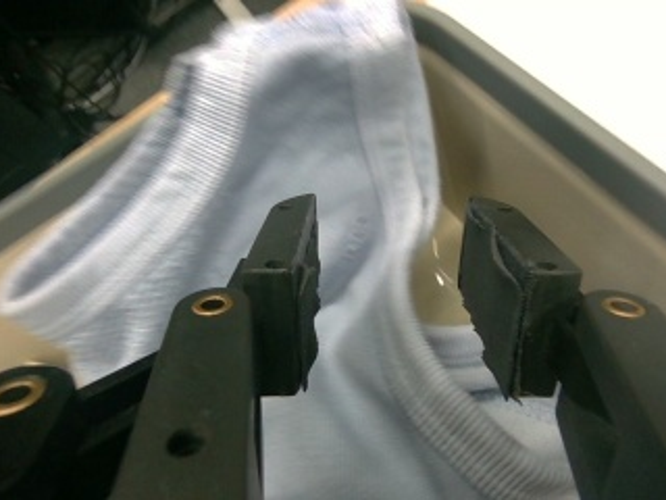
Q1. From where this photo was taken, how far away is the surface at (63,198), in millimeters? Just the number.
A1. 144

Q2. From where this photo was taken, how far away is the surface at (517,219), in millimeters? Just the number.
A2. 94

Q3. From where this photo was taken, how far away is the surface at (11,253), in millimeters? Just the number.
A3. 146

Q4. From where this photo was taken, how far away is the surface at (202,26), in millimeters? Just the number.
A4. 1480

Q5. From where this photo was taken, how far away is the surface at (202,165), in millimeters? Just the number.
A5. 115

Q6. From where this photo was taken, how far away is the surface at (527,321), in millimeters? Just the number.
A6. 77

